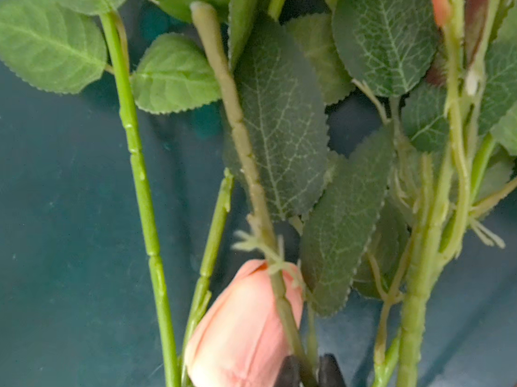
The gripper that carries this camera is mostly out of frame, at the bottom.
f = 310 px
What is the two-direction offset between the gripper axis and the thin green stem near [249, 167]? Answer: Left 18 mm, then up 50 mm
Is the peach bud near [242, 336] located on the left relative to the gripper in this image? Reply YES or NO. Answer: YES
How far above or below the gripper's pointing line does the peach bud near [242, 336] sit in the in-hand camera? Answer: Up 7 mm
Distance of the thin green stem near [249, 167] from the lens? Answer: 104 mm
